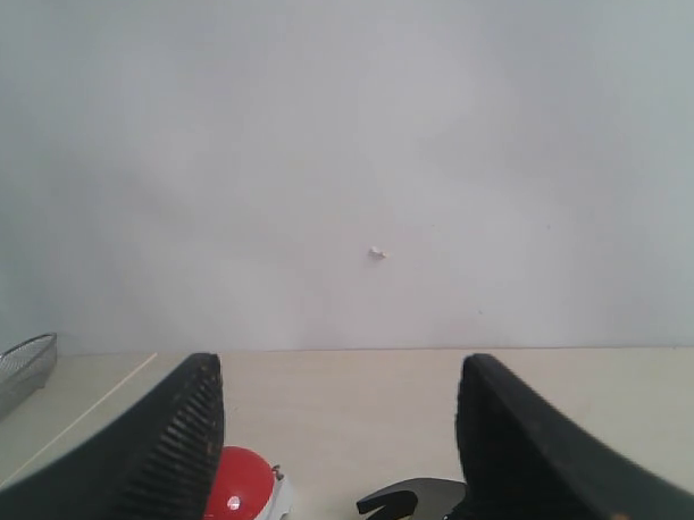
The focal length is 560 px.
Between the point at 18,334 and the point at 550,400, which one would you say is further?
the point at 18,334

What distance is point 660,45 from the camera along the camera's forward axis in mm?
379

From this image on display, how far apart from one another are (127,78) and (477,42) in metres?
0.33

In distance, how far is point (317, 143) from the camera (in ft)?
1.65

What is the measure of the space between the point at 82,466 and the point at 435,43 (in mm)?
415

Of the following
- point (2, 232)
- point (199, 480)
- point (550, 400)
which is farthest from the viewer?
point (2, 232)

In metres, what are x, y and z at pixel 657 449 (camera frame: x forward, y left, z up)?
(0.376, -0.202, -0.123)

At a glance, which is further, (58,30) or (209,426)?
(58,30)

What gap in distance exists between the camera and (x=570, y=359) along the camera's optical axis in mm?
490

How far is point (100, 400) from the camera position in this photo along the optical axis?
65.5cm

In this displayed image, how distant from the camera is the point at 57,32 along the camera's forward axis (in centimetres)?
53.1

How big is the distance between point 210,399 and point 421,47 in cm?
38.6

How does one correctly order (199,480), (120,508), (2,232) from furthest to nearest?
(2,232), (199,480), (120,508)

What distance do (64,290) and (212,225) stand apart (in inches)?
10.50

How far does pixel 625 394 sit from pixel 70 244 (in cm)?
60.3

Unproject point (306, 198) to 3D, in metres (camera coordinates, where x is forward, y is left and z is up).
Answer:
(0.534, 0.039, 0.060)

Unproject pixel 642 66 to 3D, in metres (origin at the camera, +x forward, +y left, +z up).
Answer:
(0.390, -0.205, 0.135)

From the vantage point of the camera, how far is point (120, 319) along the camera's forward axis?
711 millimetres

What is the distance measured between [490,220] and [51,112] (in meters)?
0.46

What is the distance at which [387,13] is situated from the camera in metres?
0.43

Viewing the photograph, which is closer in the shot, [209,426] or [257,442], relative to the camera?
[209,426]

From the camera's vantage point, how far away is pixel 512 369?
507 millimetres

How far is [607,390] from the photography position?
0.44 meters
